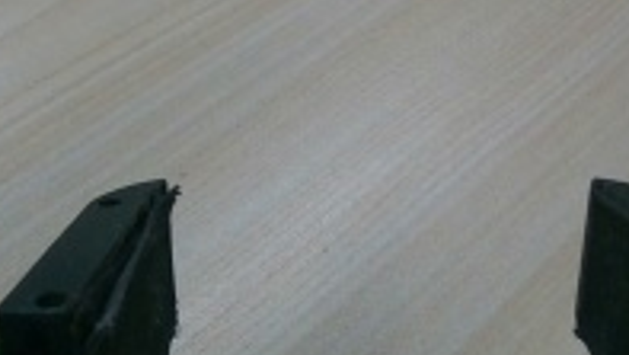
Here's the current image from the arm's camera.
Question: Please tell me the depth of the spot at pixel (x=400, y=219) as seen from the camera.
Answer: 6.6 inches

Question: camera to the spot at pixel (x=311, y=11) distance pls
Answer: 7.9 inches

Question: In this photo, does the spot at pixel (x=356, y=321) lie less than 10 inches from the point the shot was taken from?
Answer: yes

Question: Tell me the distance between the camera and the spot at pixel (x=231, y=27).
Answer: 7.7 inches

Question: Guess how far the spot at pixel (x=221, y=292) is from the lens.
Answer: 6.1 inches

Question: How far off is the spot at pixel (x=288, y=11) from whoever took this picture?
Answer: 7.9 inches

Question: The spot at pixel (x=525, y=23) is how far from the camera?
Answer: 8.1 inches

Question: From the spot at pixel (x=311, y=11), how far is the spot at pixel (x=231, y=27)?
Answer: 0.9 inches

